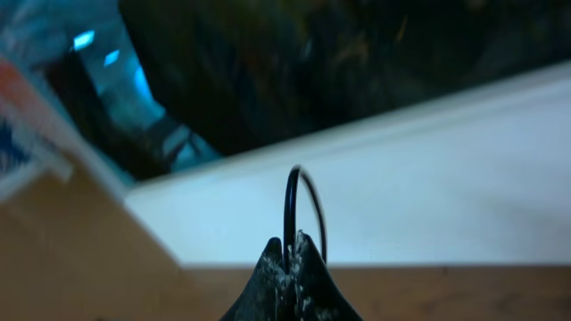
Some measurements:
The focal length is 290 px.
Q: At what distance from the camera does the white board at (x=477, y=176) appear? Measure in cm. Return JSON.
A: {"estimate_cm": 50.3}
